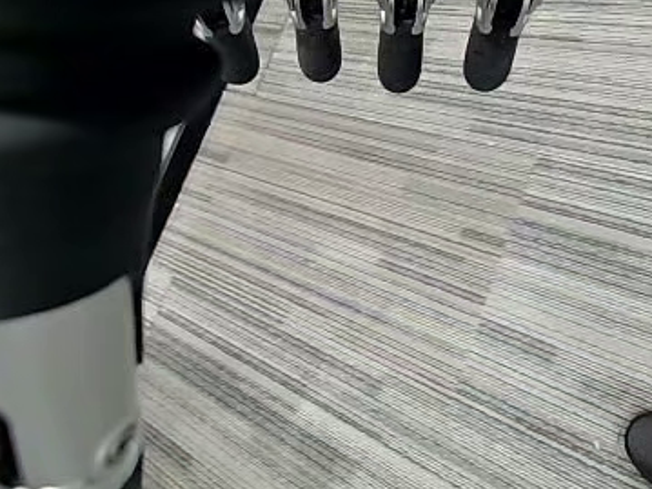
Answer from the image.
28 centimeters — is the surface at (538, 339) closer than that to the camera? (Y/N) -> N
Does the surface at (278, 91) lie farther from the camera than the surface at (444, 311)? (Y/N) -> Y
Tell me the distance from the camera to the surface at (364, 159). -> ~73.9 centimeters
